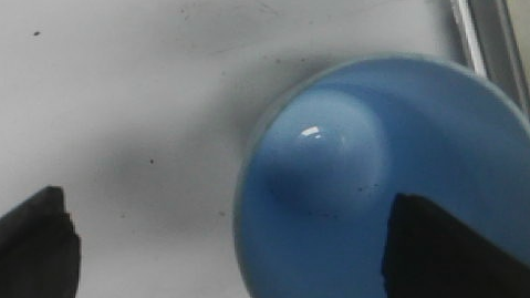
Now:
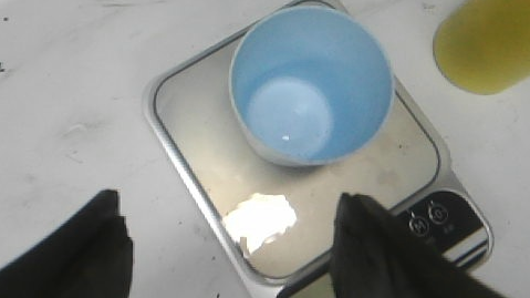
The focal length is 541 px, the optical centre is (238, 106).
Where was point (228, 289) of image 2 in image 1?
hidden
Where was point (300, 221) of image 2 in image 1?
out of view
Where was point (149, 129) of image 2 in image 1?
out of view
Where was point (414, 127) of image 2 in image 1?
out of view
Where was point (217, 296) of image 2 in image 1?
hidden
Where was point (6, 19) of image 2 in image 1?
out of view
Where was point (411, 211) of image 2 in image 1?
out of view
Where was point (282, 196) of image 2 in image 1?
out of view
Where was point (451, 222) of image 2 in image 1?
out of view
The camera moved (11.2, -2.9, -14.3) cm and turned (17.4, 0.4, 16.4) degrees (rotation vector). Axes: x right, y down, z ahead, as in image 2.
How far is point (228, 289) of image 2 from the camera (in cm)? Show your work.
Match in image 1: hidden, so can't triangulate
Depth ≈ 33.6 cm
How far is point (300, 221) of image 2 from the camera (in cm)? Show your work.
Match in image 1: out of view, so can't triangulate
Depth ≈ 31.3 cm
